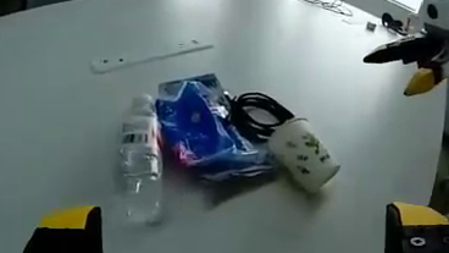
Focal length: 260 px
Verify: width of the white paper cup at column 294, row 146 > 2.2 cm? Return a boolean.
true

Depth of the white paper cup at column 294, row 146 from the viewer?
Maybe 12 in.

